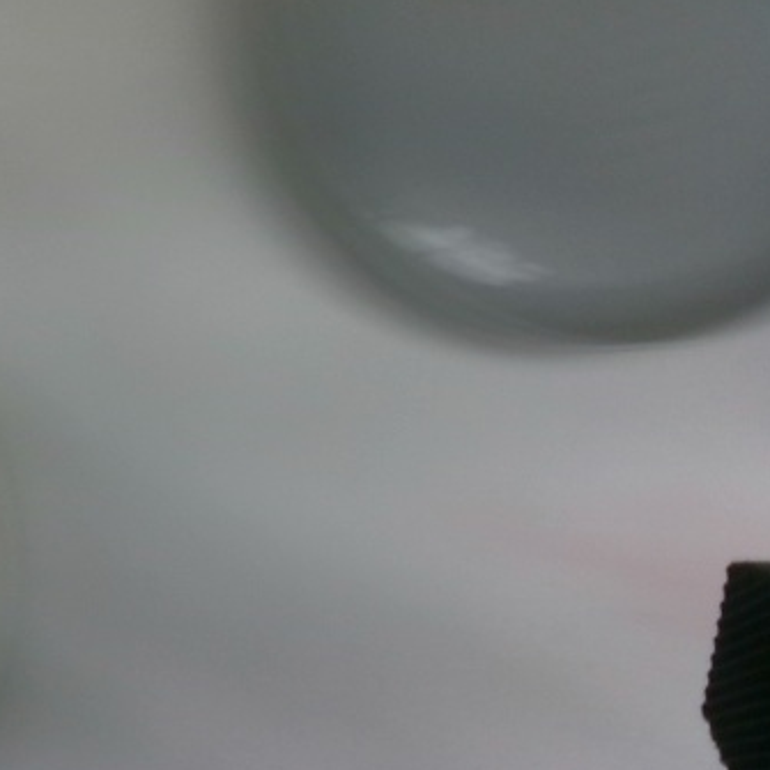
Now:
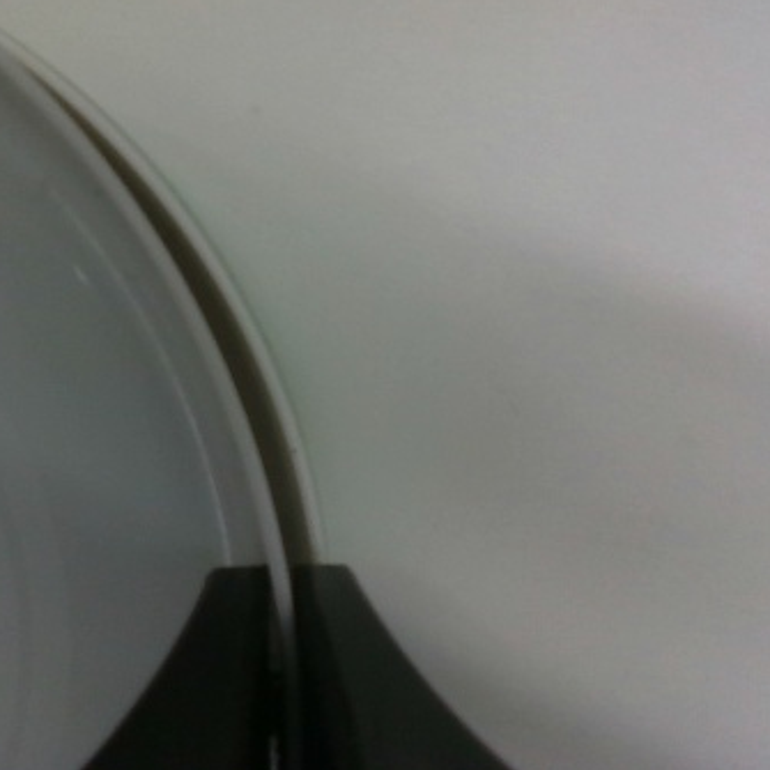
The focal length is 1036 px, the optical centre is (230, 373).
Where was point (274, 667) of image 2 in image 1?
on the gripper
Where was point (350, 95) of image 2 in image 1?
[70, 297]
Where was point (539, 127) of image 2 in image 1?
[178, 327]
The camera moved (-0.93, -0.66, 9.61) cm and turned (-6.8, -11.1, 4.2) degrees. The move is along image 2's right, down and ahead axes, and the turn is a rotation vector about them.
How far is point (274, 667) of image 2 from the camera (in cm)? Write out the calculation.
Same point in image 1: it moves with the camera, so can't triangulate
Depth: about 11.0 cm
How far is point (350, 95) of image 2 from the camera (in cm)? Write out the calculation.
Same point in image 1: (70, 297)
Lens distortion: small
Corrected for the turn = (70, 297) rotated by (6.8, 11.1, -4.2) degrees = (261, 178)
Shift in x = 261 - 350 = -89 px
Pixels from centre = 261 - 230 = 31 px
Depth = (focal length * move right - pixels from centre * move ahead) / shift = (1036 * (-0.93) - 31 * 9.61) / (-89) = (-963.48 - 297.91) / (-89) = -1261.39 / (-89) = 14.2 cm
